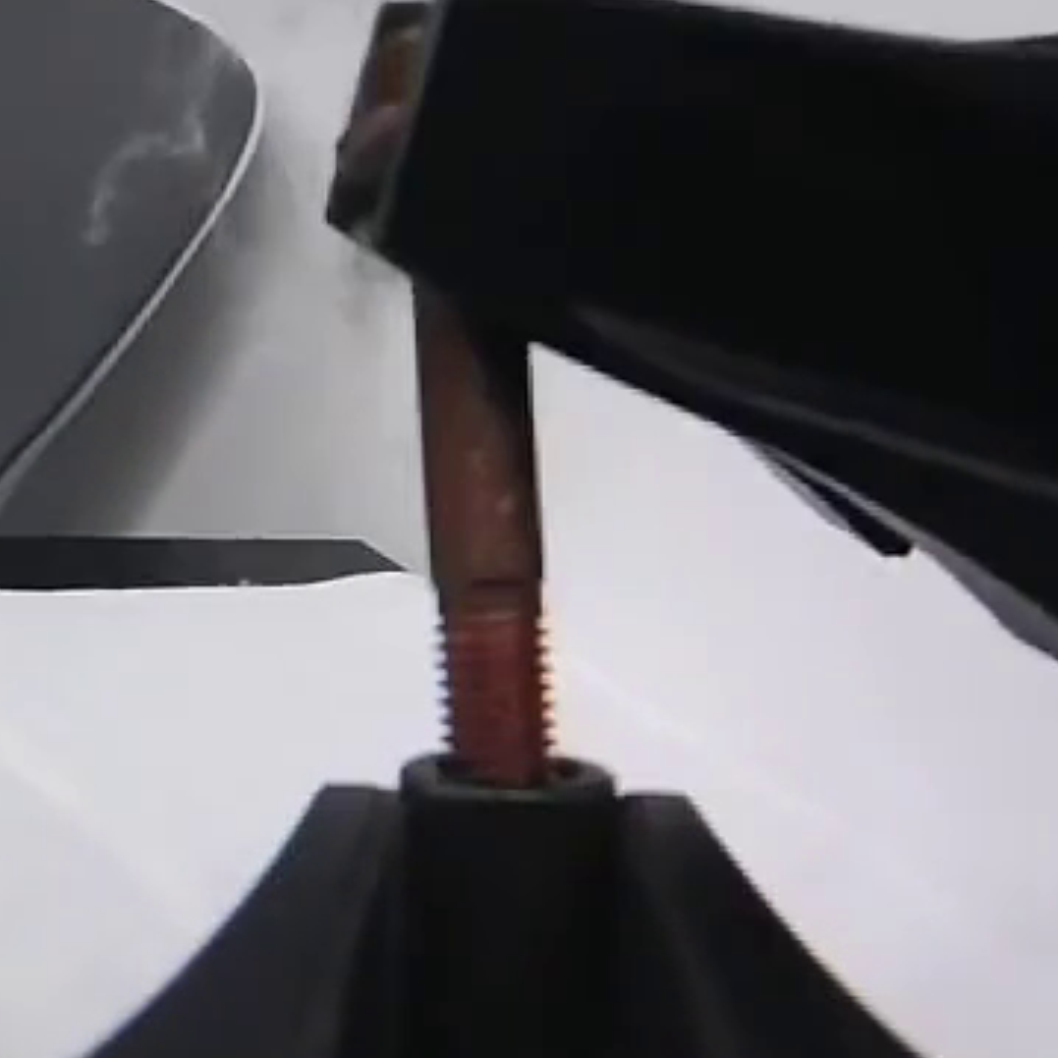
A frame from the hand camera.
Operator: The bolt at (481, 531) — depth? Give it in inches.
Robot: 4.4 inches
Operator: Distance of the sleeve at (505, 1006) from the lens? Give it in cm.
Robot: 10.7 centimeters
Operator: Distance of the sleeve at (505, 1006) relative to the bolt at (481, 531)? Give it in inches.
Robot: 1.4 inches
